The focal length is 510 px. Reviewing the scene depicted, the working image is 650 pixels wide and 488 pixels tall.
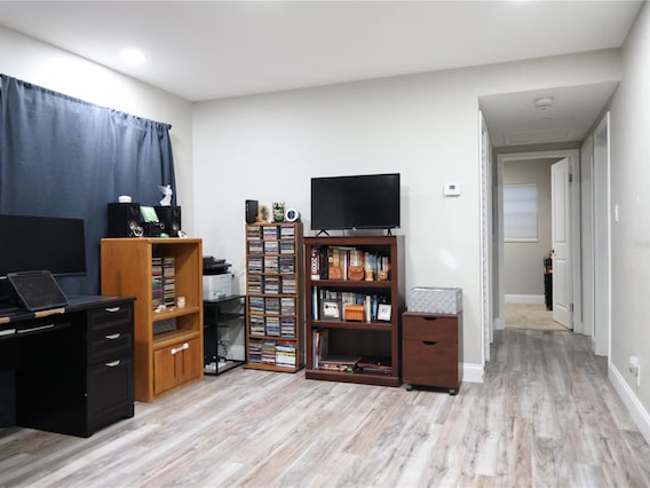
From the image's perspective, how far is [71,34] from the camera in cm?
335

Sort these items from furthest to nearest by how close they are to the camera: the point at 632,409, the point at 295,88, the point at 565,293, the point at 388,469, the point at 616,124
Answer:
the point at 565,293 > the point at 295,88 > the point at 616,124 > the point at 632,409 > the point at 388,469

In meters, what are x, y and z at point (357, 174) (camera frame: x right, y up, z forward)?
(0.29, 0.61, 4.49)

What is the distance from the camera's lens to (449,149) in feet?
13.9

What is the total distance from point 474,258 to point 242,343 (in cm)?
230

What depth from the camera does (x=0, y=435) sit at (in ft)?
9.86

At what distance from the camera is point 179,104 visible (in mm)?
4871

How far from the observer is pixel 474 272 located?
417 cm

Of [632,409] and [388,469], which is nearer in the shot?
[388,469]

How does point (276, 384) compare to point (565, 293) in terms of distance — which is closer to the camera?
point (276, 384)

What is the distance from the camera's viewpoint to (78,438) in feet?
9.73

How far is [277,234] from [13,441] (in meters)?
2.46

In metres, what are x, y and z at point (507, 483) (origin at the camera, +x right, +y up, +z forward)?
(0.86, -1.13, 2.41)

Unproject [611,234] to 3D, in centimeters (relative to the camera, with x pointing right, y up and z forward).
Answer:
(231, 8, 415)

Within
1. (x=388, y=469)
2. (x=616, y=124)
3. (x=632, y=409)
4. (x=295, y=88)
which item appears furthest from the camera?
(x=295, y=88)

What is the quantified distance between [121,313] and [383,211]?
2.11 metres

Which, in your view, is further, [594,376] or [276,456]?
[594,376]

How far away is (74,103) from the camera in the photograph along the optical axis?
3.62 metres

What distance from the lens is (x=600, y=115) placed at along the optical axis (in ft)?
15.7

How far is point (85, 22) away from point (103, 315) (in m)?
1.86

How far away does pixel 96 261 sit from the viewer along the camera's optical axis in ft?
12.5

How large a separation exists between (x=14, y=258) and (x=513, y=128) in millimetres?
4769

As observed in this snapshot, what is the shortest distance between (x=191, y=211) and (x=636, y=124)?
12.4 feet
